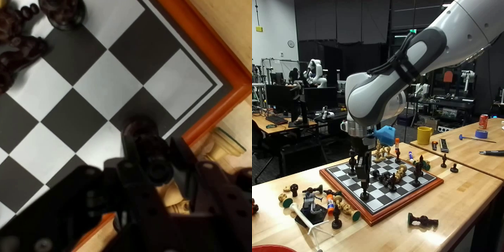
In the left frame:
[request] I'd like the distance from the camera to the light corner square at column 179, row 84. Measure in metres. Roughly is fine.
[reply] 0.21 metres
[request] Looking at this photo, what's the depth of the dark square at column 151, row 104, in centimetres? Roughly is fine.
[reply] 21 centimetres
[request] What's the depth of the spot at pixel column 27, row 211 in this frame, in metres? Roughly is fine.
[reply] 0.09 metres
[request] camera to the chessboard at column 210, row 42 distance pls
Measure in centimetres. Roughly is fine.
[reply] 21 centimetres
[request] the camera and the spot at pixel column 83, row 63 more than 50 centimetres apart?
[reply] No
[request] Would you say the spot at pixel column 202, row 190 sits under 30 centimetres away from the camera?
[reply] Yes
